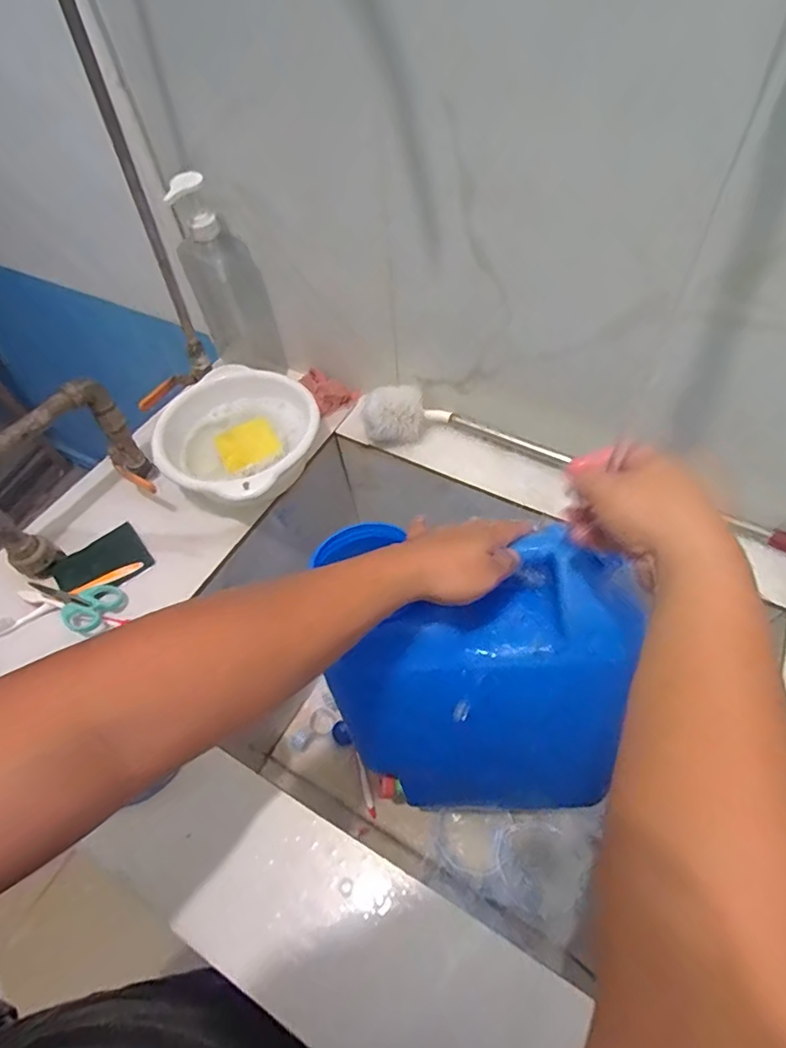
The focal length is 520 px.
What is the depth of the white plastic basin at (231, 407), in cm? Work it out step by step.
Endpoints: (151, 434), (318, 432)
True size ~ 21.9 cm
Size in pixels = sqrt((318 - 151)**2 + (434 - 432)**2) = 167 px
Depth = focal length * true size / size in pixels = 520 * 21.9 / 167 = 68.2 cm
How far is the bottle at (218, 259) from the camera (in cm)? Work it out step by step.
Endpoints: (180, 173), (263, 369)
True size ~ 29.1 cm
Size in pixels = sqrt((263 - 180)**2 + (369 - 173)**2) = 213 px
Depth = focal length * true size / size in pixels = 520 * 29.1 / 213 = 71.0 cm
